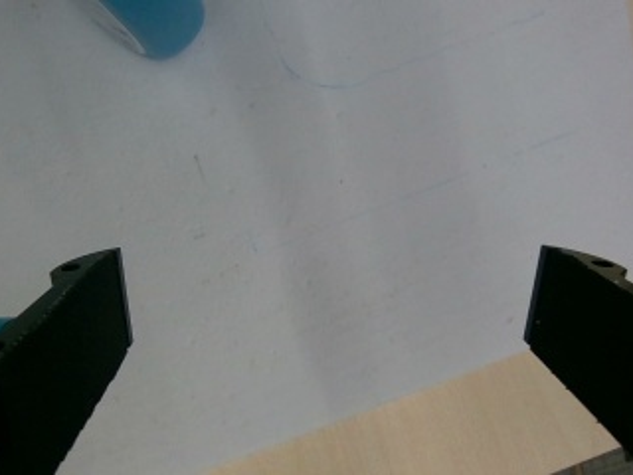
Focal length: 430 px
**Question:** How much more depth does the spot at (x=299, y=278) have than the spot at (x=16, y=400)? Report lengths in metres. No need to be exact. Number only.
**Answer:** 0.20

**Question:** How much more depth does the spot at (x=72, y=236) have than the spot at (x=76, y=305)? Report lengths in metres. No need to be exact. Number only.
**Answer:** 0.16

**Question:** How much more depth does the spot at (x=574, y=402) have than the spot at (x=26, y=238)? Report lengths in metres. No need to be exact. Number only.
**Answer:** 0.09

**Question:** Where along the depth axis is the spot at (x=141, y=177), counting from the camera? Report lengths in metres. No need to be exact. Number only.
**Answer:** 0.23

